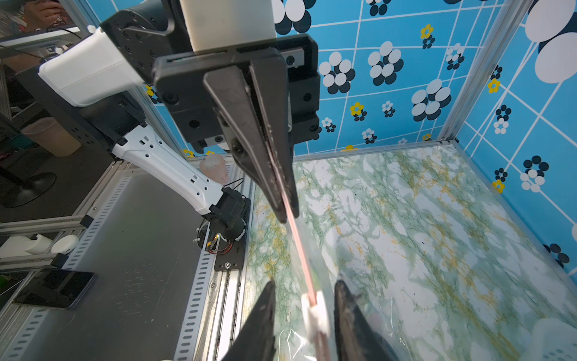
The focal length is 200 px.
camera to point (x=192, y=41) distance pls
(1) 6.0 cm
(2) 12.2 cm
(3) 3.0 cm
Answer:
2
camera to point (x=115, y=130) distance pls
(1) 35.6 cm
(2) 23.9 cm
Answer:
1
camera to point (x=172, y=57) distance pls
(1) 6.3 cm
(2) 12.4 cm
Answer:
2
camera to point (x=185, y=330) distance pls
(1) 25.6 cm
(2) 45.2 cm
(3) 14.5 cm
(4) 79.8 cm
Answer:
2
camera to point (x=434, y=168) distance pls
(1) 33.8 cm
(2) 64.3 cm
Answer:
2
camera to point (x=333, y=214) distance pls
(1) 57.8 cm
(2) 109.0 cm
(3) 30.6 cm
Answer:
1
